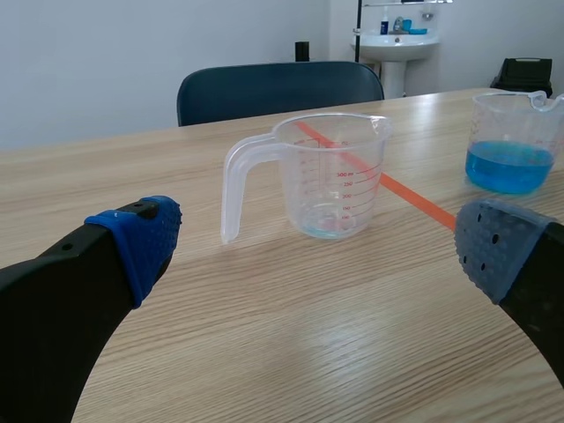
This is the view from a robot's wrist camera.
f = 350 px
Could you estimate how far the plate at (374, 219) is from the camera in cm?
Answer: I can't answer that: there isn't a plate in the photo.
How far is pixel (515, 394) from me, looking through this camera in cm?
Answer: 17.6 cm
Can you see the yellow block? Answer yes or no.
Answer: no
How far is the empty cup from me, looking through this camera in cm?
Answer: 25.4 cm
